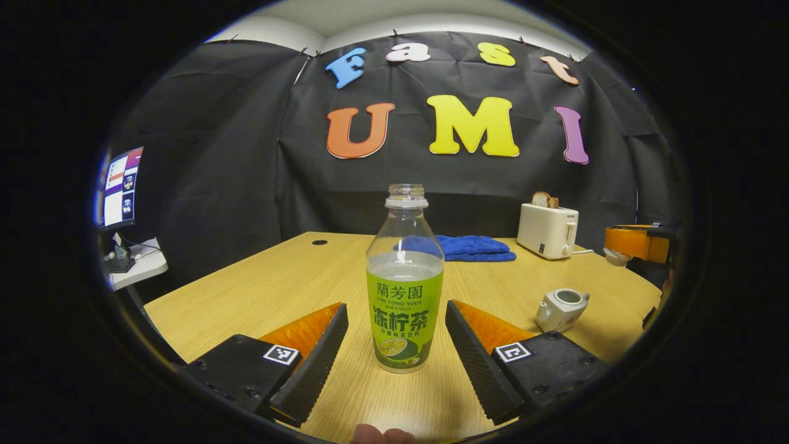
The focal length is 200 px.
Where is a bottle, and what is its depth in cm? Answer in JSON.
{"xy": [404, 280], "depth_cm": 12.7}
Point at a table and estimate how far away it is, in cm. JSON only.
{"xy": [272, 290], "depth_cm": 32.0}
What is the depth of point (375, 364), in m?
0.173
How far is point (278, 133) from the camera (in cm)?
77.7
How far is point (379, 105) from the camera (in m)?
0.724
